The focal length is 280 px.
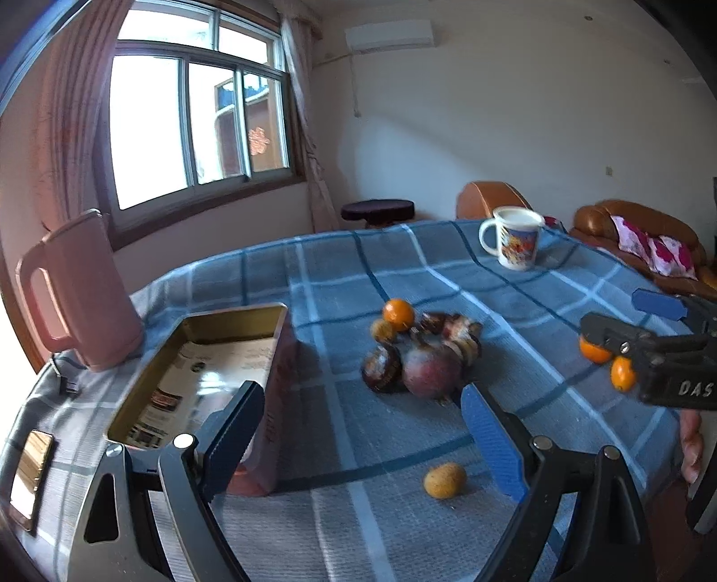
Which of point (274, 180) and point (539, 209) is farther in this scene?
point (539, 209)

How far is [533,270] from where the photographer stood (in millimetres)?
438

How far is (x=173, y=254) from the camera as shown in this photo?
1.09m

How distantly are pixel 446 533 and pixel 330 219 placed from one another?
8.466 ft

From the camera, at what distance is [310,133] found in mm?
2086

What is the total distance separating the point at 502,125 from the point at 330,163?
170.4cm

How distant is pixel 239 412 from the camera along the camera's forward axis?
0.09 meters

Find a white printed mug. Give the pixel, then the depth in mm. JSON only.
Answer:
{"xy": [515, 244], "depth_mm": 422}

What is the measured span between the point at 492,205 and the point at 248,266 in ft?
4.13

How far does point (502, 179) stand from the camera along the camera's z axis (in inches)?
82.78

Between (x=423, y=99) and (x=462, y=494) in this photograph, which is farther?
(x=423, y=99)

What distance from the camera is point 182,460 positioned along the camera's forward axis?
6.0cm

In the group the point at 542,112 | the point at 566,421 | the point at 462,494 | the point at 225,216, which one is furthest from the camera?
the point at 542,112

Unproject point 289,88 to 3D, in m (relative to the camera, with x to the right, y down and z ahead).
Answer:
(-0.629, -1.931, 1.779)

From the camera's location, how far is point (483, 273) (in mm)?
441

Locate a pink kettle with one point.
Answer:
(75, 291)

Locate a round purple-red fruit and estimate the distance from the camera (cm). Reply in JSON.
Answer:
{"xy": [429, 372], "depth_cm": 20.6}

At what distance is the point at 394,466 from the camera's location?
0.17 metres

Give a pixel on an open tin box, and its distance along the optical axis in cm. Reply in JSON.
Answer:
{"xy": [201, 371], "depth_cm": 27.3}

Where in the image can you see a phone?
[32,474]

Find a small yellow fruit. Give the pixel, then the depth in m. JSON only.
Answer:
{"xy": [444, 480], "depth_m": 0.139}

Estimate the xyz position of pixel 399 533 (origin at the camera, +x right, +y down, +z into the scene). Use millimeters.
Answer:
(24, 136, 124)

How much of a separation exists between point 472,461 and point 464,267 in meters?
0.37
